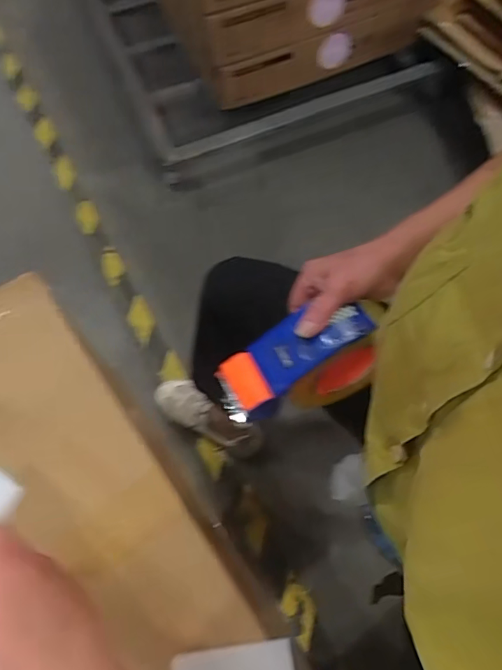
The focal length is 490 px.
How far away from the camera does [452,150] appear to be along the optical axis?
1.17 meters

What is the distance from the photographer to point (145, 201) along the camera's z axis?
1.19 metres

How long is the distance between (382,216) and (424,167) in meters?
0.15

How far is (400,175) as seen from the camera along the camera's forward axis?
3.962ft

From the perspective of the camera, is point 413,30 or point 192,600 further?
point 413,30

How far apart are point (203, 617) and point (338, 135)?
1231 millimetres

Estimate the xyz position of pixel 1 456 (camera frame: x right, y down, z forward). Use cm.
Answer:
(-20.0, 9.7, 39.0)

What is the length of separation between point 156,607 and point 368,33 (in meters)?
1.28

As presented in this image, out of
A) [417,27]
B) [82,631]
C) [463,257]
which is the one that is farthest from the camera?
[417,27]

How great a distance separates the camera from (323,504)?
0.88 metres

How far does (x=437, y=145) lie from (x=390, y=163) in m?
0.11

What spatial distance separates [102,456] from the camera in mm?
401

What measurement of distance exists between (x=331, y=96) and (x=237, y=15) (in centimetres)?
30.0

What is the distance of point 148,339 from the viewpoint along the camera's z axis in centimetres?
106.9

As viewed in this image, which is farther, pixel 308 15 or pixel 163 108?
pixel 163 108

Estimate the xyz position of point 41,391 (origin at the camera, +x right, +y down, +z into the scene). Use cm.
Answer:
(-17.8, 4.8, 41.5)

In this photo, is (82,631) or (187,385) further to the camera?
(187,385)

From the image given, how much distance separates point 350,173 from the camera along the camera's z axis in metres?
1.22

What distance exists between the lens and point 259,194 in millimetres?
1218

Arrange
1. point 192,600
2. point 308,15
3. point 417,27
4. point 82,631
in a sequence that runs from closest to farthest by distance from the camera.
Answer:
1. point 82,631
2. point 192,600
3. point 308,15
4. point 417,27

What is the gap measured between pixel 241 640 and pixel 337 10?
120.9cm

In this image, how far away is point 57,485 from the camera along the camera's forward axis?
0.39 metres

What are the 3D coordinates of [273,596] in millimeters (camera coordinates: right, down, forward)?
(39, 443, 828)
